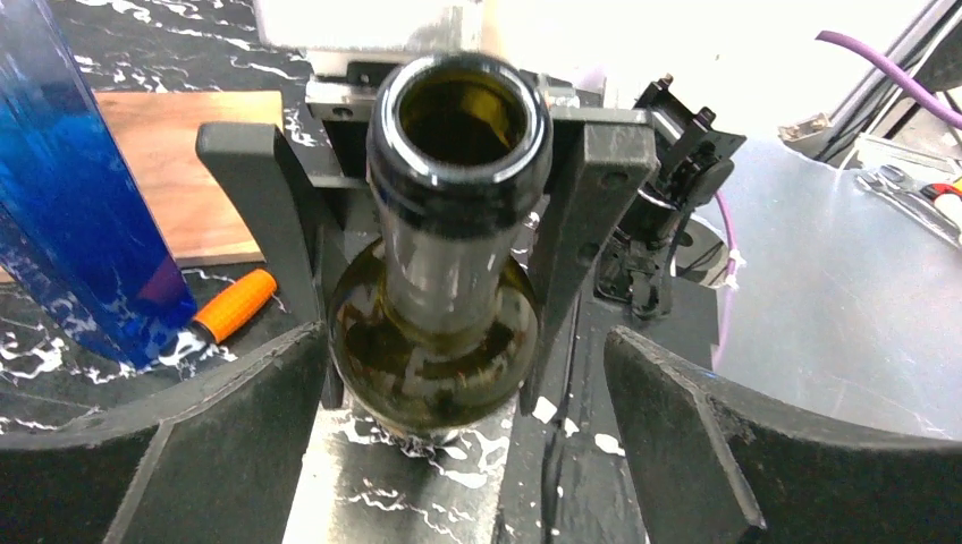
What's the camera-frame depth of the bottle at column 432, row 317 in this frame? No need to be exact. Approximately 0.12 m.
